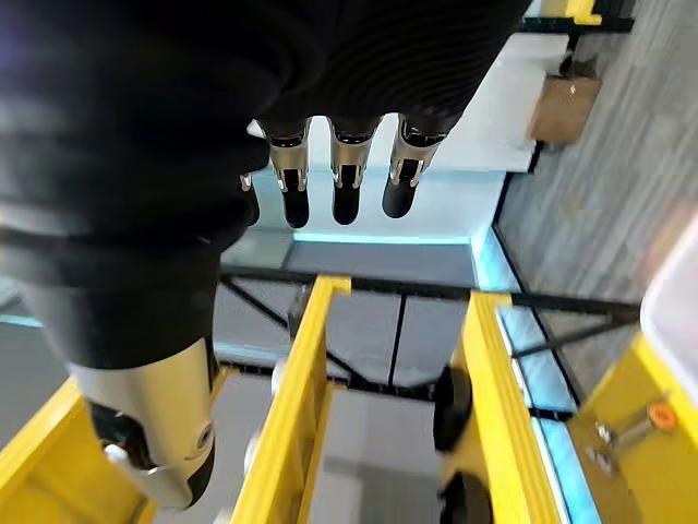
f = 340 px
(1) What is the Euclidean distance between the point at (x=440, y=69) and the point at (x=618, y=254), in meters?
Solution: ~1.193 meters
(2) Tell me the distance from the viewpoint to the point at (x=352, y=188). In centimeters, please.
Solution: Roughly 18.9 centimeters.
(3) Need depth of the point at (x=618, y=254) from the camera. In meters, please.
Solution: That's 0.981 meters.
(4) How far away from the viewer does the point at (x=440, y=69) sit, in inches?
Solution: The point at (x=440, y=69) sits about 3.2 inches away.
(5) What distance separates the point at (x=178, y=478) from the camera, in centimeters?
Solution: Approximately 9.8 centimeters.
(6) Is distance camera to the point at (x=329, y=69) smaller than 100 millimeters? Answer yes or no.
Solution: Yes
